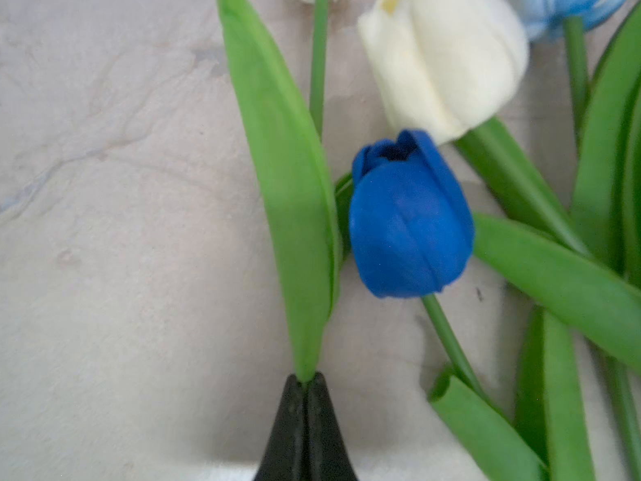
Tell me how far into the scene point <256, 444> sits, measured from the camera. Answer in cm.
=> Around 9.7 cm.
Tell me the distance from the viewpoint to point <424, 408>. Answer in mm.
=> It's 101 mm away.
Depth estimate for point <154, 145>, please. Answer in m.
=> The camera is 0.104 m from point <154, 145>.
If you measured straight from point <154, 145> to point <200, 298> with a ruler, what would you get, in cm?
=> Somewhere around 5.9 cm.
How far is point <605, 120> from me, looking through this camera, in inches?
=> The camera is 3.7 in from point <605, 120>.
